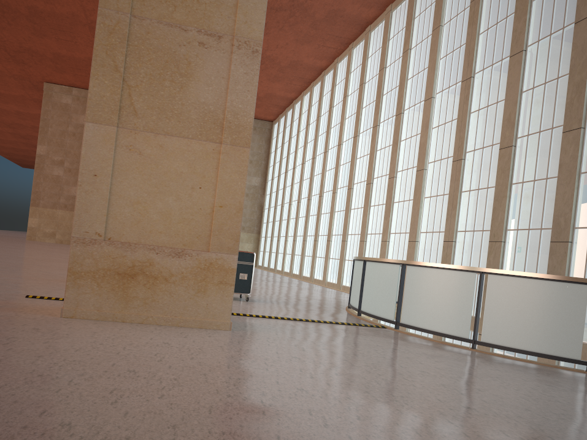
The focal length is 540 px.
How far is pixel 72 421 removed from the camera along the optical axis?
434 cm

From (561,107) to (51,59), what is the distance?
4743 cm

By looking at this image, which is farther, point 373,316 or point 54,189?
point 54,189

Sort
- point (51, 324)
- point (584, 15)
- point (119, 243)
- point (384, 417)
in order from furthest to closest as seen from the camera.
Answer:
point (584, 15) → point (119, 243) → point (51, 324) → point (384, 417)

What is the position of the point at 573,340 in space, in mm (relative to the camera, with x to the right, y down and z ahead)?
(5363, 2318, 10348)

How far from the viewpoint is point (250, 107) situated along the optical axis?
10.6 metres

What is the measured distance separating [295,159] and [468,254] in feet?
104

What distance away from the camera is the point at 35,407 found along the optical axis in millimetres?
4593

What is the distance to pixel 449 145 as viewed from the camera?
970 inches

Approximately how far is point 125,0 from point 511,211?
15045mm

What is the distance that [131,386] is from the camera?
18.4 ft

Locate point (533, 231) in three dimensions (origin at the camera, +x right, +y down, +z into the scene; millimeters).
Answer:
(8101, 380, 18436)

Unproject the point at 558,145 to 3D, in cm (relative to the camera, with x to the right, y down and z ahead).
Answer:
(860, -242, 1789)

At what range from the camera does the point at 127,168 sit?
997 centimetres

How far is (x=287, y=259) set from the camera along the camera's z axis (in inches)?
2007

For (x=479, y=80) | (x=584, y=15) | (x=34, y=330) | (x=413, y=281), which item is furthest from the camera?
(x=479, y=80)

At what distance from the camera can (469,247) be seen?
22.0 metres

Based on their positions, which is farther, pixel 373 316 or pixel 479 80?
pixel 479 80

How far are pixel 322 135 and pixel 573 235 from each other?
3000 cm

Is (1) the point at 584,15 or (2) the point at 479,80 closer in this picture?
(1) the point at 584,15

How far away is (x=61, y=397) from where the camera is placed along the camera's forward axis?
4.95 m

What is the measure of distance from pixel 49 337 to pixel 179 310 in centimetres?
275

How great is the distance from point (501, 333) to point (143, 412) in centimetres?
853
